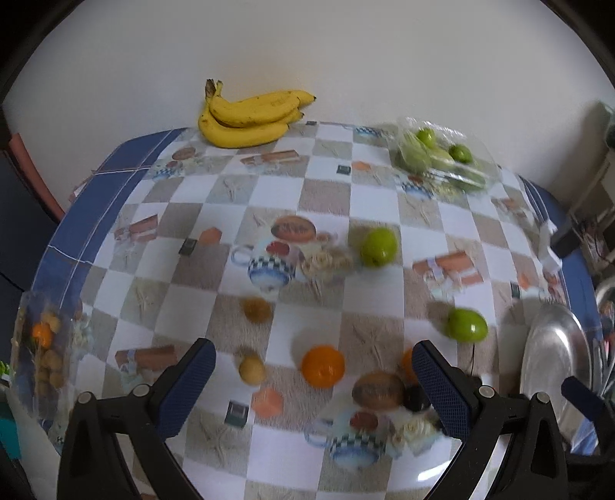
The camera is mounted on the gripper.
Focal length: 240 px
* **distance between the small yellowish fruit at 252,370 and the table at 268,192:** 0.228m.
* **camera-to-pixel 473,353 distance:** 0.207m.
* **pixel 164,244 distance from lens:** 0.269m.
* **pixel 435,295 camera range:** 0.241m.
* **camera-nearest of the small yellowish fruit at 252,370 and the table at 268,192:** The small yellowish fruit.
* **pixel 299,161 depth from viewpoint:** 0.342m.
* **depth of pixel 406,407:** 0.184m.
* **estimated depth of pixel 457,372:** 0.076m.
